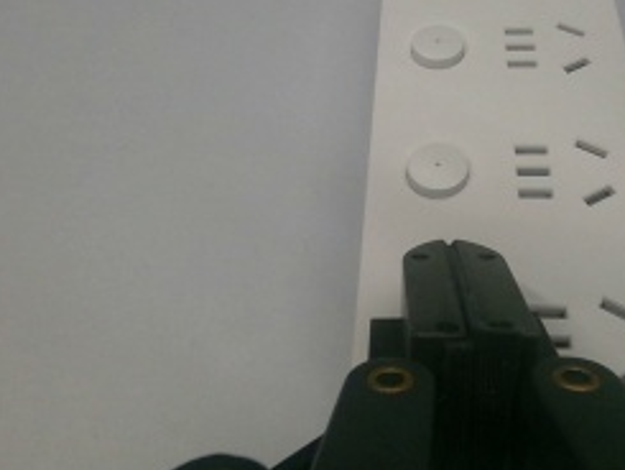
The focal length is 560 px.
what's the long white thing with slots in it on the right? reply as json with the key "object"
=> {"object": "power strip"}
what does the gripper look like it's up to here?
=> maybe pressing a power strip button
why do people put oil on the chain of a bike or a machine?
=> it cuts down friction so the chain runs smoothly and wears out more slowly.
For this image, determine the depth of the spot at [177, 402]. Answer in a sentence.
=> The photo places the spot at [177, 402] at a depth of 14.2 centimeters.
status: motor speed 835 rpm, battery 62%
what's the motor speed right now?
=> 835 rpm
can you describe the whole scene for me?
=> a dark gripper with its two fingers closed reaches in from the bottom of the view. it's over a white power strip with round buttons and rows of slots, which lies on a plain pale grey surface.
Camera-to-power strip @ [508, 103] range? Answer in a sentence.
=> The camera is separated from the power strip @ [508, 103] by 13.9 centimeters.
